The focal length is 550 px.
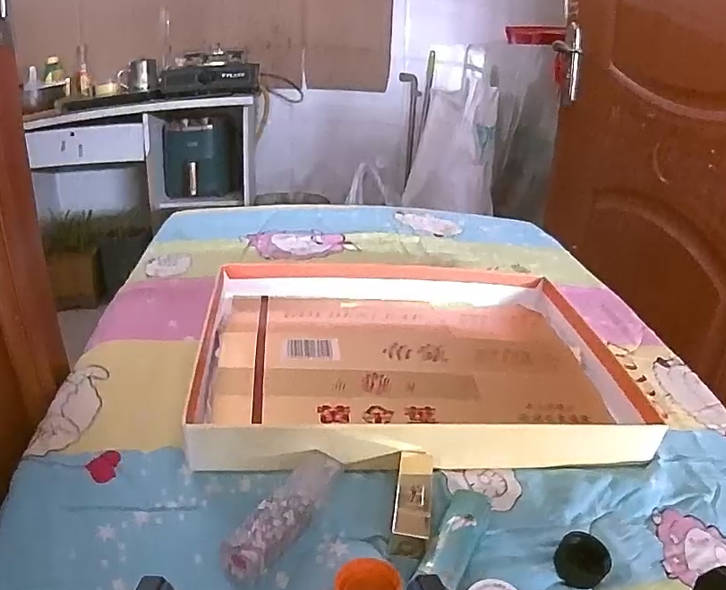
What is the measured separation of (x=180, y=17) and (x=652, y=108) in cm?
180.2

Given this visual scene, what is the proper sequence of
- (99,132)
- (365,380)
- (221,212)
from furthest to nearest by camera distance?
1. (99,132)
2. (221,212)
3. (365,380)

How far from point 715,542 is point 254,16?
7.348 feet

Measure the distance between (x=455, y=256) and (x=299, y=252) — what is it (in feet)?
0.59

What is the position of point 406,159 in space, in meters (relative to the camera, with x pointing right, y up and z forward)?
(0.186, 0.564, 2.225)

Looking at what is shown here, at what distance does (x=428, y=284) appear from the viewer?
502mm

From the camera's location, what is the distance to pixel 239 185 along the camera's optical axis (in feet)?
6.16

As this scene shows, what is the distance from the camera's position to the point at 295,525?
245 mm

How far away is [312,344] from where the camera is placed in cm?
40.3

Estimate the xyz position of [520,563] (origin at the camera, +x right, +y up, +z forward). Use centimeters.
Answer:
(8.3, -12.9, 24.4)

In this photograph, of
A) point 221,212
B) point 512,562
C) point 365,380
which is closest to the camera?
point 512,562

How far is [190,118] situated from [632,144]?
1.40 m

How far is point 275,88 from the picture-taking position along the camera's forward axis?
2077mm

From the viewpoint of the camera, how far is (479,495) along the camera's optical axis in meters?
0.27

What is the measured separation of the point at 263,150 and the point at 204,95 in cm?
52.5

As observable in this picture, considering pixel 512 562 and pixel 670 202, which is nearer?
pixel 512 562

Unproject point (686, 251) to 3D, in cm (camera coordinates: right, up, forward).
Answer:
(52.0, 10.5, 78.5)

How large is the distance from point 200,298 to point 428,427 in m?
0.27

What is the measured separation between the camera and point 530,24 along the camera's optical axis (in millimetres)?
2129

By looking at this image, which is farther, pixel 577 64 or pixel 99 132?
pixel 99 132

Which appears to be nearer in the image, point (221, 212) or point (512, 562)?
point (512, 562)

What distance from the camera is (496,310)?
19.66 inches

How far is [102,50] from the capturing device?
1.94 m
